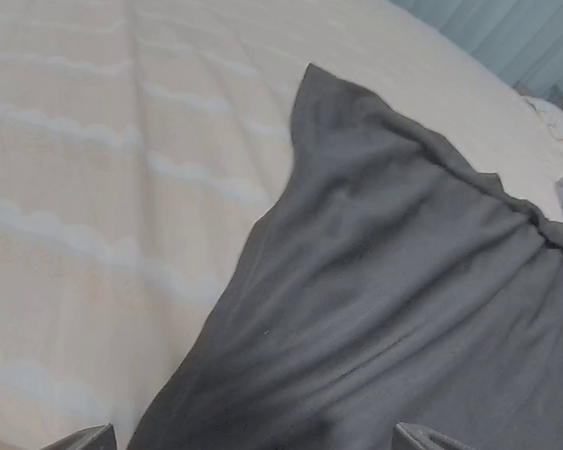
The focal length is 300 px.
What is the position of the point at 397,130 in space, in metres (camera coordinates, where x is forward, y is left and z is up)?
(0.319, -0.125, 0.105)

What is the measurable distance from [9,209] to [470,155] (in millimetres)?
518

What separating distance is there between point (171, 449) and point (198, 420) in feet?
0.059

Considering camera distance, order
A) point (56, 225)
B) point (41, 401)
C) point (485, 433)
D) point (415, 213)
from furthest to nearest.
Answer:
point (415, 213)
point (485, 433)
point (56, 225)
point (41, 401)

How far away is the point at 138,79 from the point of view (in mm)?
228

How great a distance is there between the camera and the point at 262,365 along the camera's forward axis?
13.9cm

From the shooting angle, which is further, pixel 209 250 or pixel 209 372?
pixel 209 250

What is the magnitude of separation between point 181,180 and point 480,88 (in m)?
0.935

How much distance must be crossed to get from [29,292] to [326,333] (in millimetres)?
160

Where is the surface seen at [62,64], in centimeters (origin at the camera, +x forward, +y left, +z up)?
(21.2, 18.3, 14.8)

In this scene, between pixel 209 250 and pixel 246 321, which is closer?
pixel 246 321

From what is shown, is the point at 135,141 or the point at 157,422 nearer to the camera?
the point at 157,422

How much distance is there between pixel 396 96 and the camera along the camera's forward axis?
404mm

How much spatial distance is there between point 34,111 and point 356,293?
0.260 meters

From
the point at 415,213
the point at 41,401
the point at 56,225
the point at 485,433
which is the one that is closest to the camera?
the point at 41,401

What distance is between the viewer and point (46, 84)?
0.195 m

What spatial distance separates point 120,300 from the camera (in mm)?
135

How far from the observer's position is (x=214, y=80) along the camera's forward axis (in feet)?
0.860

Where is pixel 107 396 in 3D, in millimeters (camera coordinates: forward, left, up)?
(110, 80, -76)

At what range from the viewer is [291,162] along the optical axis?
241 millimetres

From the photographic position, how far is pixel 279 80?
12.00 inches

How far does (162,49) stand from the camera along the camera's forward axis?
10.53 inches

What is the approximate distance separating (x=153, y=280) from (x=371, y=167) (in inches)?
7.95
